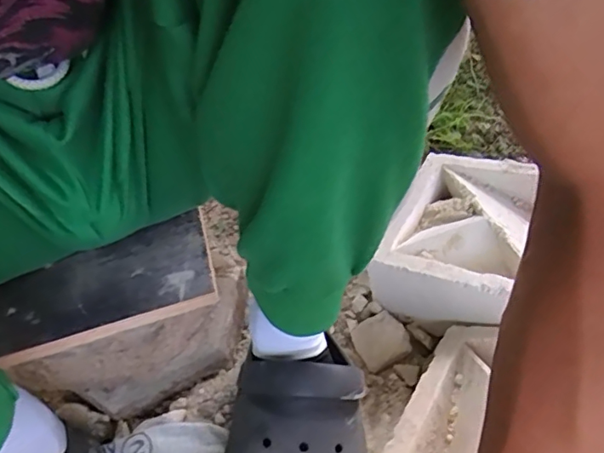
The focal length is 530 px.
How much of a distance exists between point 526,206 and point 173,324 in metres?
0.41

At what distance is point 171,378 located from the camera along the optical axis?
1.692ft

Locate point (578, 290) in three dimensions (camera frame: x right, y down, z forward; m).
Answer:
(0.112, 0.026, 0.212)

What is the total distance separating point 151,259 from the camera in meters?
0.51

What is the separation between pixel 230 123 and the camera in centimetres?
24.5

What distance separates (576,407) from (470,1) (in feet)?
0.56

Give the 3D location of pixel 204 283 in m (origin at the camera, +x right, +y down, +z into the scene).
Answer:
(-0.087, 0.051, 0.480)

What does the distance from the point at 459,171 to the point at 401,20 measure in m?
0.46

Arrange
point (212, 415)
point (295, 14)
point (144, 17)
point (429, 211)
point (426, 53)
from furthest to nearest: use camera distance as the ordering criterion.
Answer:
point (429, 211)
point (212, 415)
point (144, 17)
point (426, 53)
point (295, 14)

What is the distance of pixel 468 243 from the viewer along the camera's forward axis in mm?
556

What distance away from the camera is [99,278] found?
0.50 m

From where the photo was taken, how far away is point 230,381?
0.53 meters

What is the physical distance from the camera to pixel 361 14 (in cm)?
18.7

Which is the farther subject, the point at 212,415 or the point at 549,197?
the point at 212,415

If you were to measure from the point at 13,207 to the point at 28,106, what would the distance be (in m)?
0.07

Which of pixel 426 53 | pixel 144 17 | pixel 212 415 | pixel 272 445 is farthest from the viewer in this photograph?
pixel 212 415

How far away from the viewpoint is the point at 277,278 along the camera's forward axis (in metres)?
0.34

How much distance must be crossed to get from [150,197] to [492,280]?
0.32 m

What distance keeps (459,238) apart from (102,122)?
1.231 feet

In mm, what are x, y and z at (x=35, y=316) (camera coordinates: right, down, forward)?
(-235, 79, 476)

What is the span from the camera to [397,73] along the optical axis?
0.22 metres

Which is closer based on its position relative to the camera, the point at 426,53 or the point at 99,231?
the point at 426,53
